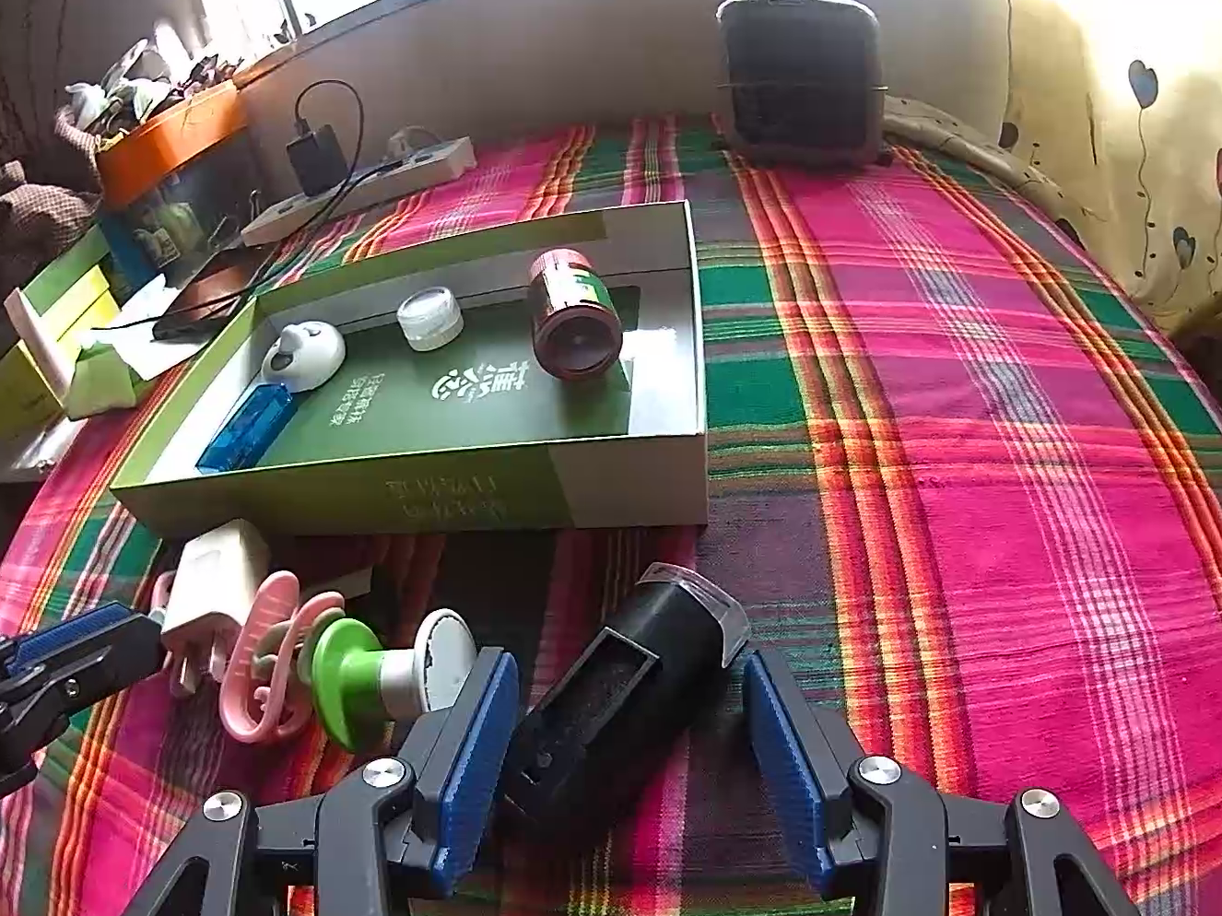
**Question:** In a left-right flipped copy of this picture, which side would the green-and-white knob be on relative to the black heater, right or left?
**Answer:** Right.

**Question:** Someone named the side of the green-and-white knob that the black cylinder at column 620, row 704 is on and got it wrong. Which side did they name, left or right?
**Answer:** Left.

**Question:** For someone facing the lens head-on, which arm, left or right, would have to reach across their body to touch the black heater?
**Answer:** Right.

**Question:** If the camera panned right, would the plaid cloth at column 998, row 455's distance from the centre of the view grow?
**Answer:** No.

